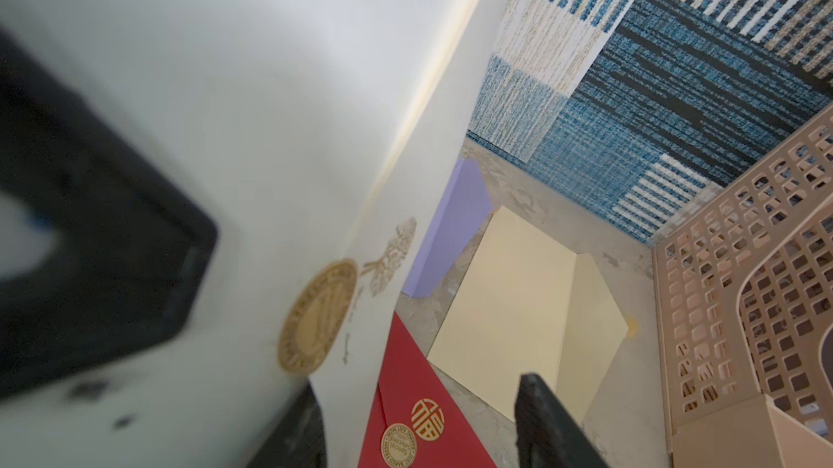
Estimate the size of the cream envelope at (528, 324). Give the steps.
Actual span ≈ 16.3 cm
Endpoints: (458, 288), (608, 365)
Span in the image = sqrt((608 - 458)^2 + (365 - 288)^2) = 169 px
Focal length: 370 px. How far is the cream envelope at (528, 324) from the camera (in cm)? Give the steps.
Distance from the camera = focal length * actual span / span in the image = 370 * 16.3 / 169 = 35.7 cm
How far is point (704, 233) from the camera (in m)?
0.448
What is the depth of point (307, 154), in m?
0.065
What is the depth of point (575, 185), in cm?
56.5
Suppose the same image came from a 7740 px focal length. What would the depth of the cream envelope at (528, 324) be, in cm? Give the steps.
Distance from the camera = focal length * actual span / span in the image = 7740 * 16.3 / 169 = 746.5 cm
